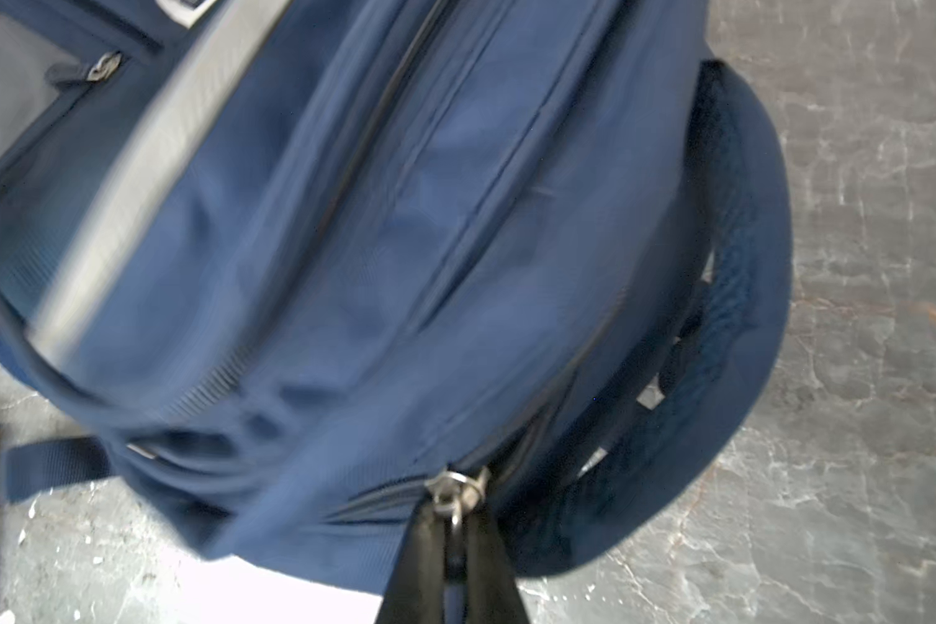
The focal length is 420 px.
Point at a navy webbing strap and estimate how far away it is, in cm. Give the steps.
Position in the image: (40, 465)
Endpoints: (46, 441), (59, 486)
Size in the image = √((59 − 46)² + (486 − 441)²) = 47 px
Actual size ≈ 2.5 cm
Distance from the camera = focal length × actual size ÷ size in the image = 420 × 2.5 ÷ 47 = 22.3 cm
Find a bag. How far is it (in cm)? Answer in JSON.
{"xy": [347, 186], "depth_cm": 9.4}
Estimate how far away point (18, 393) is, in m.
0.254
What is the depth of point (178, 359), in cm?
9.5
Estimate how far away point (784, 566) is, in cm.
17.1
